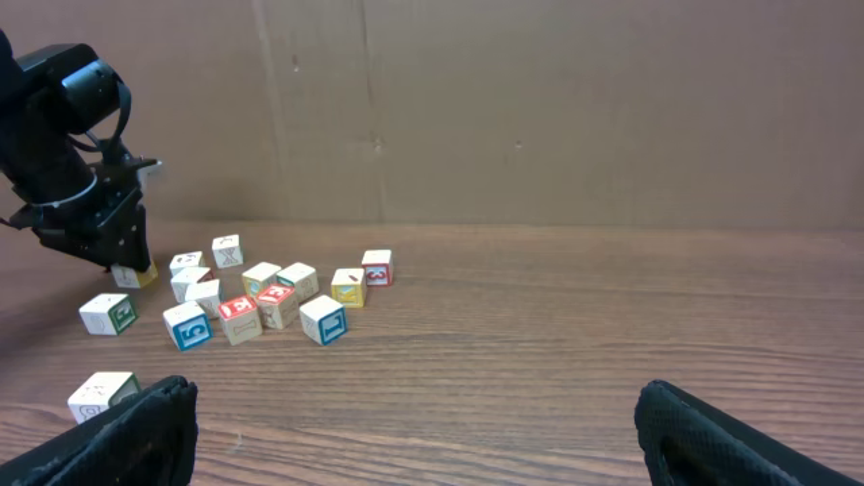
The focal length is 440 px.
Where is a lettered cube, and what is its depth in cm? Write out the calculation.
Location: (186, 323)
Edge pixels: (180, 306), (196, 346)
Span in pixels = sqrt((196 - 180)**2 + (346 - 306)**2) = 43 px
True span ~ 4.1 cm
Depth = focal length * true span / span in pixels = 440 * 4.1 / 43 = 42.0 cm
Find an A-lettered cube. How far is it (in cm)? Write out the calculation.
Location: (110, 315)
Edge pixels: (100, 296), (118, 334)
Span in pixels = sqrt((118 - 100)**2 + (334 - 296)**2) = 42 px
True span ~ 4.2 cm
Depth = focal length * true span / span in pixels = 440 * 4.2 / 42 = 44.0 cm
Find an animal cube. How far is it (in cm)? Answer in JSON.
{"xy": [110, 385], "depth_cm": 32.5}
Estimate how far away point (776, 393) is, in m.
0.322
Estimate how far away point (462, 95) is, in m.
0.554
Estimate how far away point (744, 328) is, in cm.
39.1
